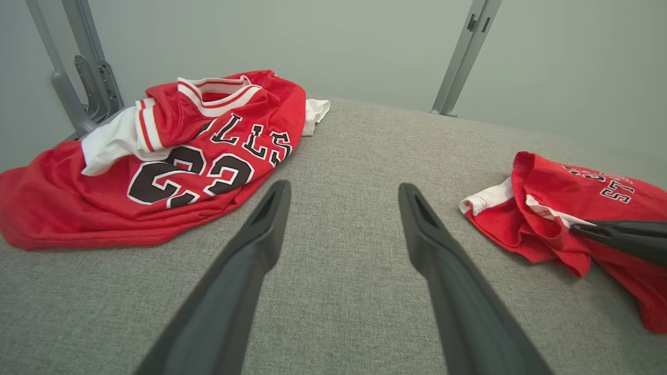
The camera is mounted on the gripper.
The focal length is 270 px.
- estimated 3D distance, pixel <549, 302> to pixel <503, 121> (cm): 72.9
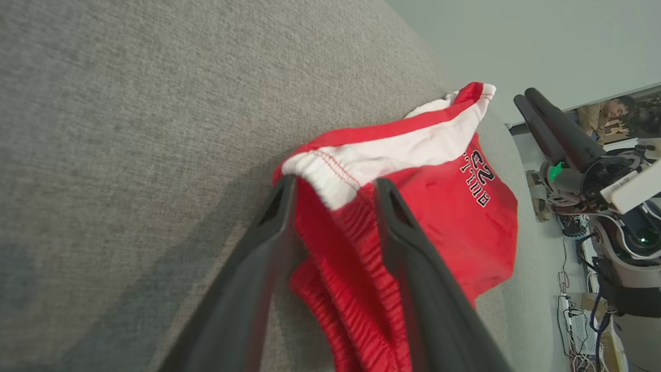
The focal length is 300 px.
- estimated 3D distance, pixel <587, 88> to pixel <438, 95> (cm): 94.8
